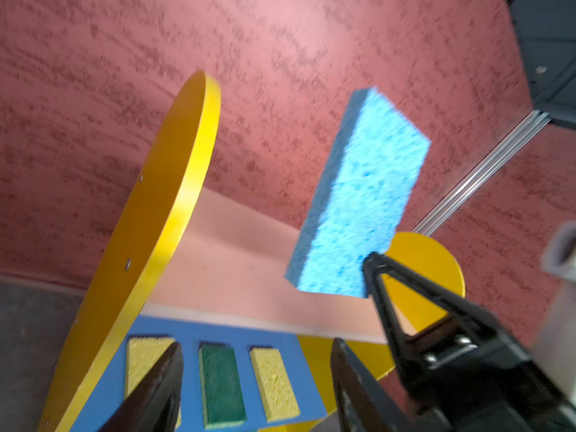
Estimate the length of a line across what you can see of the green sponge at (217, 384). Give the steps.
Physical span ≈ 7.1 cm
Edges: (201, 386), (240, 383)
Apparent span = sqrt((240 - 201)^2 + (386 - 383)^2) = 39 px
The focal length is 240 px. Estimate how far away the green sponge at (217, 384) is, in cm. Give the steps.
Distance from the camera = focal length * physical span / apparent span = 240 * 7.1 / 39 = 43.7 cm
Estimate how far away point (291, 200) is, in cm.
59.3
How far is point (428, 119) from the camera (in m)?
0.57
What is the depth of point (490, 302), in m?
0.64
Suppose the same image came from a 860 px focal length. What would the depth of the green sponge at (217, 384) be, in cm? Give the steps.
Distance from the camera = focal length * physical span / apparent span = 860 * 7.1 / 39 = 156.6 cm
